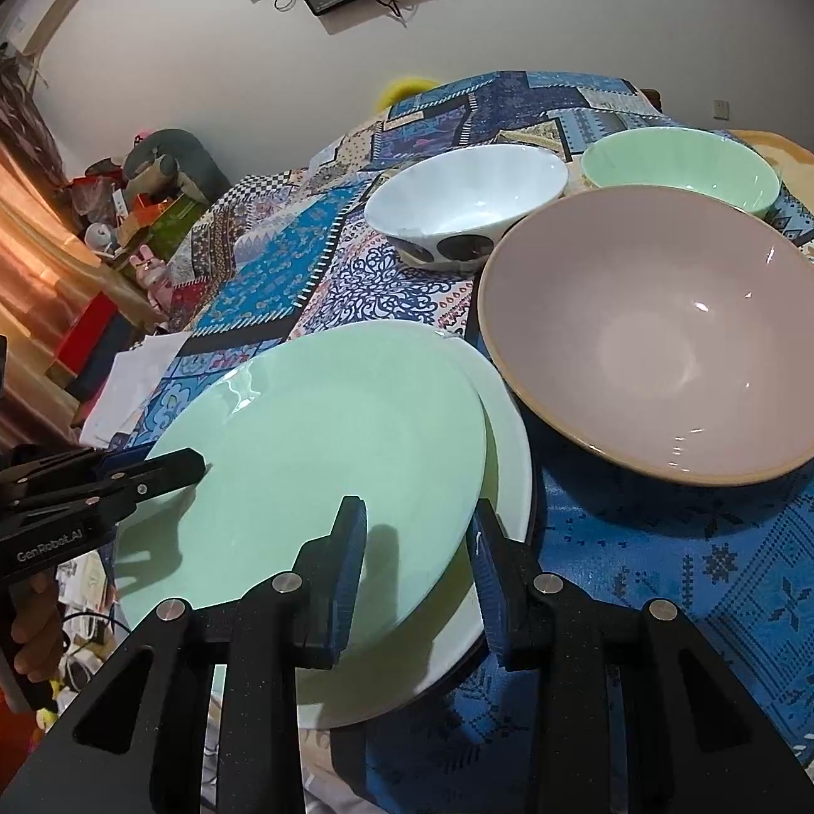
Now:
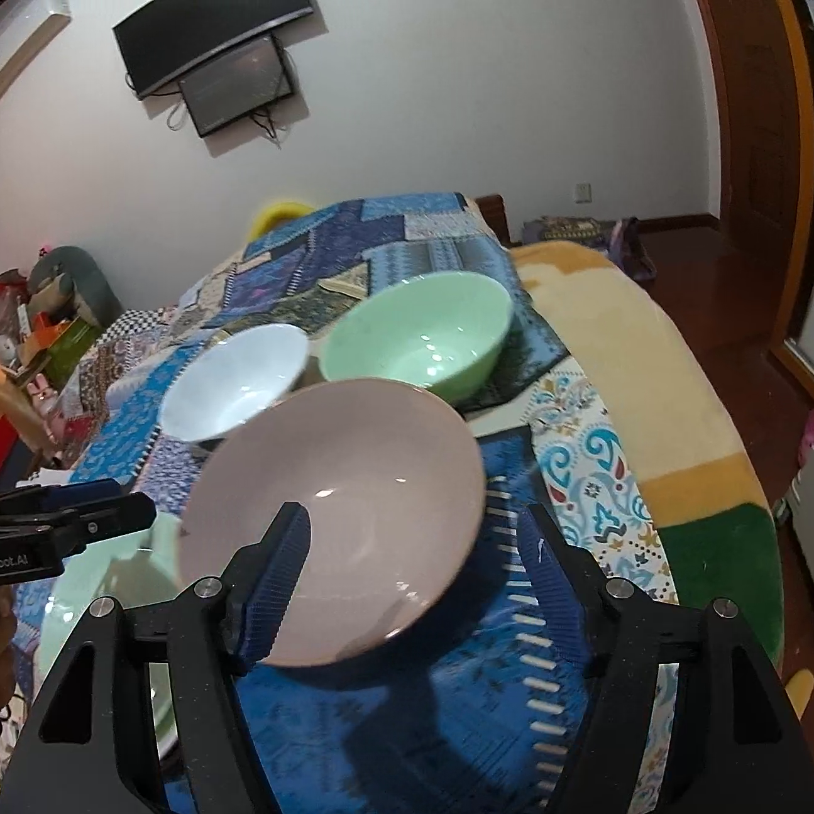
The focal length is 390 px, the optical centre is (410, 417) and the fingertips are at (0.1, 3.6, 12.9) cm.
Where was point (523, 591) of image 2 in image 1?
out of view
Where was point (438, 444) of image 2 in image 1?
[772, 268]
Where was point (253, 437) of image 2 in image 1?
[549, 225]
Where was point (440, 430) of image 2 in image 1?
[772, 255]
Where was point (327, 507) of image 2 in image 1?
[631, 327]
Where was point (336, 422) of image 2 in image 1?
[643, 228]
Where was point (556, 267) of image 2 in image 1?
[787, 153]
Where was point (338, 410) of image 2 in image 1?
[647, 217]
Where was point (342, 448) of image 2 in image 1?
[648, 261]
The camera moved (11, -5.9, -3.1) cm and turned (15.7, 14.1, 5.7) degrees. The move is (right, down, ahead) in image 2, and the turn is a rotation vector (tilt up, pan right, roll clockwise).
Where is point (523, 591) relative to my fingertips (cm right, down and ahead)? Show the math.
Same point in image 1: out of view, so can't triangulate
Estimated depth ≈ 15.3 cm
Right of the camera ≈ 4.9 cm
Down from the camera ≈ 7.6 cm
Offset = (right, down, depth) - fingertips = (4.9, 7.6, 15.3) - (0.1, 3.6, 12.9) = (4.8, 4.0, 2.4) cm
Between the fingers? no
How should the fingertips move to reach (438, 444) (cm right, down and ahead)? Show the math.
Same point in image 1: (772, 268)
Lens distortion: too large to triangulate
Estimated depth ≈ 18.7 cm
Right of the camera = (x - centre x) × depth / focal length = (438 - 410) × 18.7 / 390 = 1.3 cm
Down from the camera = (y - centre y) × depth / focal length = (444 - 417) × 18.7 / 390 = 1.3 cm
Offset = (right, down, depth) - fingertips = (1.3, 1.3, 18.7) - (0.1, 3.6, 12.9) = (1.2, -2.3, 5.8) cm
Between the fingers? no
